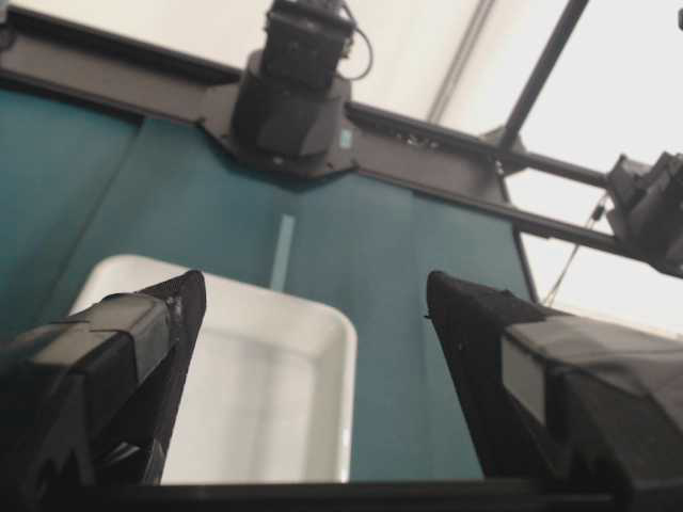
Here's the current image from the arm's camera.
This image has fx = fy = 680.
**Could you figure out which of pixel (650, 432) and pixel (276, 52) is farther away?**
pixel (276, 52)

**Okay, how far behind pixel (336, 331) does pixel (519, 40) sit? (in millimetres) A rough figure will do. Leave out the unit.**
706

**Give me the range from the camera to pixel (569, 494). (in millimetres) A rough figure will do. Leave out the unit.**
89

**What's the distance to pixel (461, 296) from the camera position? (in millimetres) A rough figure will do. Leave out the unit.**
139

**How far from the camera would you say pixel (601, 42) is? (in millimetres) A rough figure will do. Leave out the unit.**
1204

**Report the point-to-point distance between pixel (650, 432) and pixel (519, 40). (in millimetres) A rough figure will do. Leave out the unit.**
1279

